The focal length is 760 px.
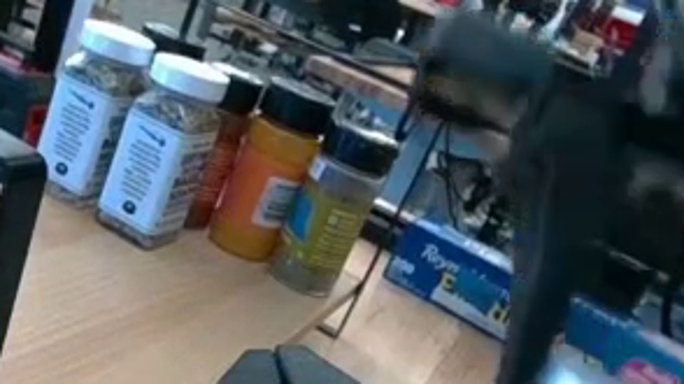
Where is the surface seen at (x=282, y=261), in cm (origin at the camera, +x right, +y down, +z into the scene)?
(-3.8, 4.4, 46.8)

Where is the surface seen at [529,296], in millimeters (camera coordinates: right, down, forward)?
(52, 31, 228)

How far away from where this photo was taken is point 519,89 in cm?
23.9

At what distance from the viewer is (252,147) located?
456 mm

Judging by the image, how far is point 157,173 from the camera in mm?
412

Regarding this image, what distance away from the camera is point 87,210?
0.439 metres

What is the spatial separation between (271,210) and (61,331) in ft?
0.572

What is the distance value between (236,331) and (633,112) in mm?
224

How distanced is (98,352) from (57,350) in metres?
0.019

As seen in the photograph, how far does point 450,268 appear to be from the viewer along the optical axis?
680 millimetres

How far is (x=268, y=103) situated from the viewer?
452 mm

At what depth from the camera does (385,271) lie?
696mm

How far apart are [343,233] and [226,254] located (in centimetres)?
7.3

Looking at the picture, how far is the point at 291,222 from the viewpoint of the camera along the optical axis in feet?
1.528

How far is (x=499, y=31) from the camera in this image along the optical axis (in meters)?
0.238

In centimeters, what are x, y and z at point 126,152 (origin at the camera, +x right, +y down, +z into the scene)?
(-12.2, -2.3, 41.6)

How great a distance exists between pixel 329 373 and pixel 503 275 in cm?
58.9
